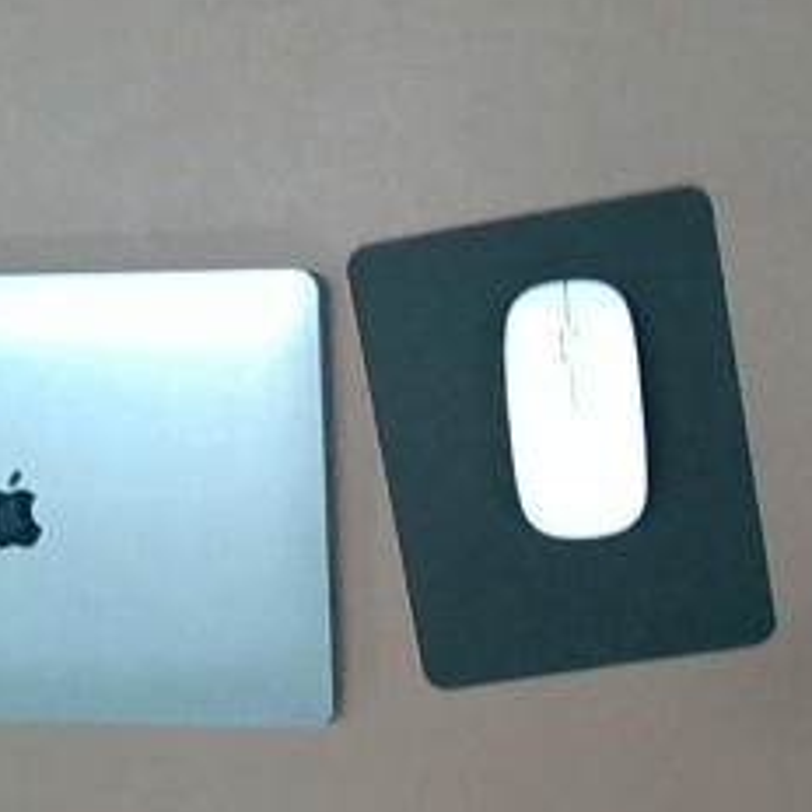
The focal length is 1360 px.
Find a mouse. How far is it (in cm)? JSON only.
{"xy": [568, 334], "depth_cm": 58.8}
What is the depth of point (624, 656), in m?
0.626
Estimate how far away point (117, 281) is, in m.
0.613
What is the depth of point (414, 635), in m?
0.634
